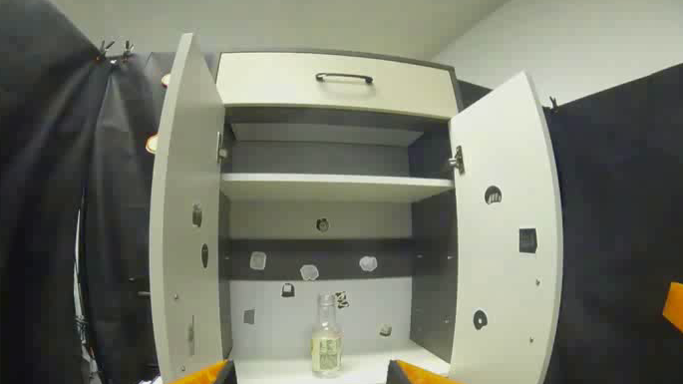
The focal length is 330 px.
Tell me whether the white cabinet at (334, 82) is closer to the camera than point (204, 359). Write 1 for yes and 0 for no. 0
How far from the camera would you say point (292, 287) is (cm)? 75.8 cm
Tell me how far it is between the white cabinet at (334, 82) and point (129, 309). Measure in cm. 86.4 cm
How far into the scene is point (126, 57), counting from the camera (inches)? 33.5 in
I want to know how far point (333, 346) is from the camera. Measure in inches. 21.1 in
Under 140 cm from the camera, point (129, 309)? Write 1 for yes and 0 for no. 1
